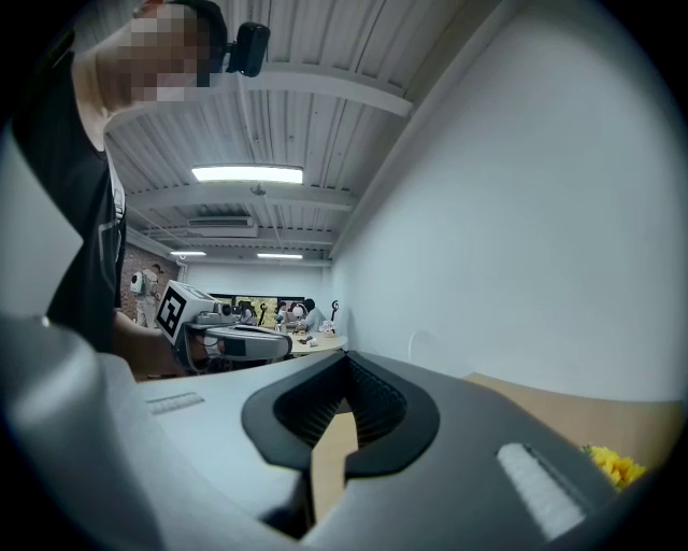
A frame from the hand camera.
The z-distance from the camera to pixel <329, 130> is 1.40 m.
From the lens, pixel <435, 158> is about 0.92 m away.
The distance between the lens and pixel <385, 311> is 1.73 m.
